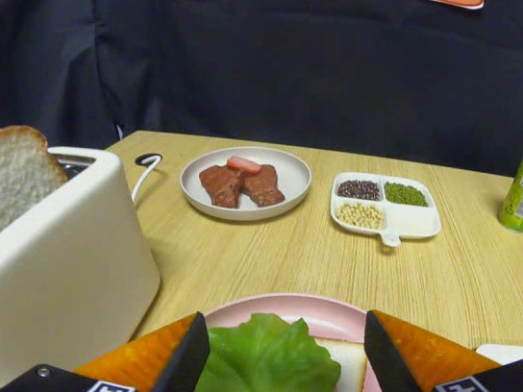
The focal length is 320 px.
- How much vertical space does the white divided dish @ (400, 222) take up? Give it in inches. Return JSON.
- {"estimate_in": 0.7}
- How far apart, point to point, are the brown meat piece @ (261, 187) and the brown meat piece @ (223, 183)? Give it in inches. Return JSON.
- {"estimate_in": 2.3}
